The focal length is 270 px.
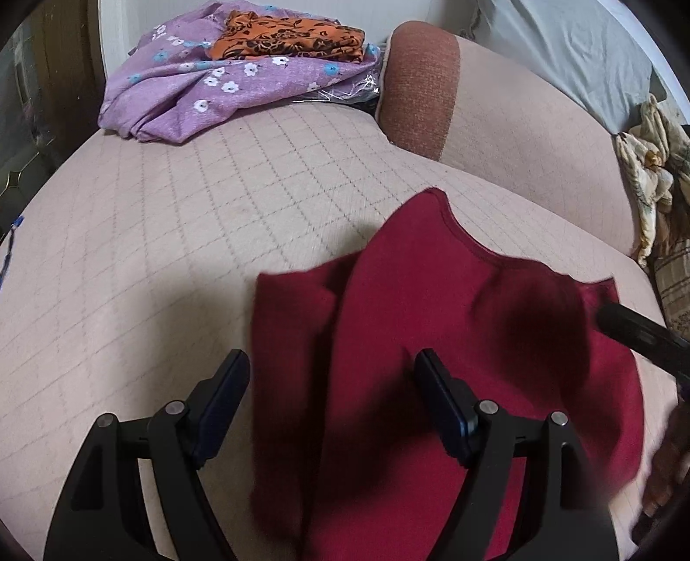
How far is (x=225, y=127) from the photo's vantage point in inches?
10.91

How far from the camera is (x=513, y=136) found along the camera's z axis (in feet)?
1.028

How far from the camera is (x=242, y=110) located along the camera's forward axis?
0.983 feet

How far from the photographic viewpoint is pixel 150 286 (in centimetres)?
16.0

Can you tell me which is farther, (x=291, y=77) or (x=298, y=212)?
(x=291, y=77)

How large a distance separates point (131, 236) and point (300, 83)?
28.3 centimetres

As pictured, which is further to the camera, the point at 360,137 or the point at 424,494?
the point at 360,137

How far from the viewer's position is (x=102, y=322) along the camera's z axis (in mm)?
135

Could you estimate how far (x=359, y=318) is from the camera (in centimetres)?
12.3

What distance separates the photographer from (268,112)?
30.5cm

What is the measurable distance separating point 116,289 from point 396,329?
0.661ft

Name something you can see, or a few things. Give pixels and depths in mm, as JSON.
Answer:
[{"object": "purple floral fabric", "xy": [205, 92], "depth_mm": 239}, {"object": "dark red garment", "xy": [454, 345], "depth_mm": 142}, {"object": "sofa seat", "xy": [179, 240], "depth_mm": 187}]

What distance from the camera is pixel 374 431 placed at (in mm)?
97

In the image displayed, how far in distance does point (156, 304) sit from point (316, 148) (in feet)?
0.767

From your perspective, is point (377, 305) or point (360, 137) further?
point (360, 137)

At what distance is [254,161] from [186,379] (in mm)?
219

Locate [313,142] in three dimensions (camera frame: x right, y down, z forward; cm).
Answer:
(-3.5, -16.3, 28.7)

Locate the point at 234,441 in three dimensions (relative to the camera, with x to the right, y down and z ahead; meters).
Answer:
(-0.060, 0.089, 0.120)
